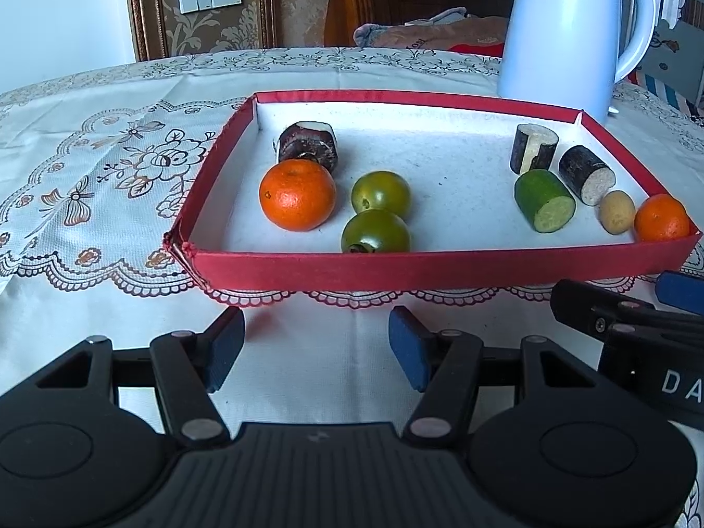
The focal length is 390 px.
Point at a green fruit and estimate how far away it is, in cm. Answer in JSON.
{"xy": [374, 230], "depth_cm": 18.1}
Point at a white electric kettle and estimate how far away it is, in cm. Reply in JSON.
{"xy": [562, 56], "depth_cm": 33.5}
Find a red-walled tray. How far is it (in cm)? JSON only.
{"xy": [447, 143], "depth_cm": 30.7}
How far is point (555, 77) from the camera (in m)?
0.350
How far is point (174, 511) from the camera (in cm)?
4.0
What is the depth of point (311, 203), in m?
0.210
